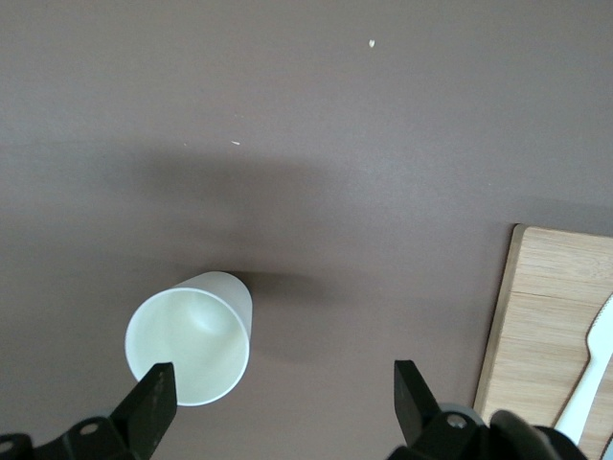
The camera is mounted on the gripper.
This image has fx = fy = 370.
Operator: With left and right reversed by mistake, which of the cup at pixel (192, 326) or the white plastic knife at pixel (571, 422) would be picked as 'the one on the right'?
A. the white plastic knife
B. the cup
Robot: B. the cup
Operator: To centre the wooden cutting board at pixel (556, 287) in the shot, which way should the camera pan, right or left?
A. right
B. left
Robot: A. right
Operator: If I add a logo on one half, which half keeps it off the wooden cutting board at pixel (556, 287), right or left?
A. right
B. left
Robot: B. left
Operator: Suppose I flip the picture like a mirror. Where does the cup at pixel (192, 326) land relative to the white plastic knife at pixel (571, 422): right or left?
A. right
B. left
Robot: A. right
